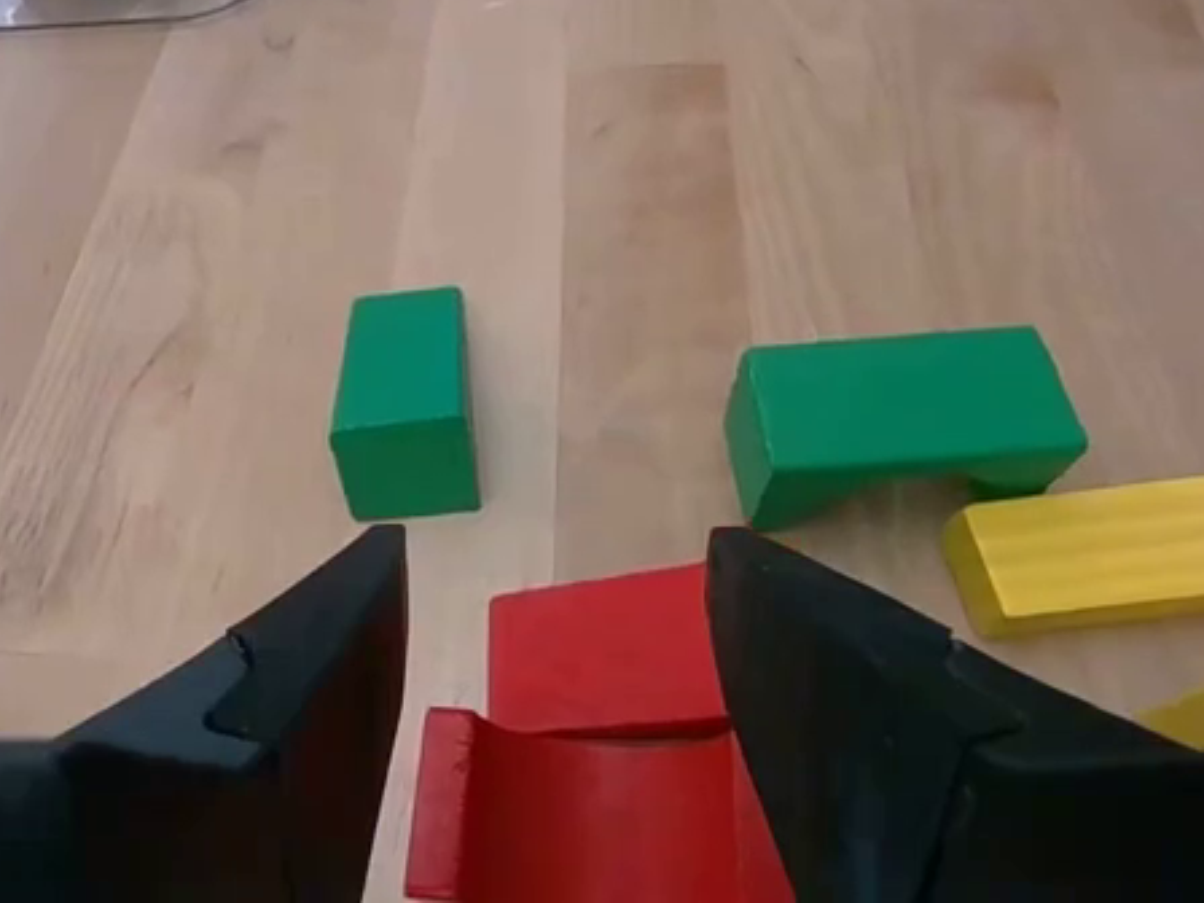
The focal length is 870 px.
> Looking from the camera, where would a wedge on the longer green block at (904, 420) stop it from drifting sideways into the red block at (606, 740), right or left?
1) left
2) right
1
> If the yellow block at (1146, 541) rolls and bumps the red block at (606, 740), does the red block at (606, 740) get pushed left or right as the camera sees it?
1) left
2) right
1
> If the image were flipped top to bottom before planning, on which side, right or left, would the yellow block at (1146, 541) appear?
1) right
2) left
1
> Assuming the lens faces north, is the longer green block at (904, 420) east or west of the small green block at (407, 401)?
1) east
2) west
1
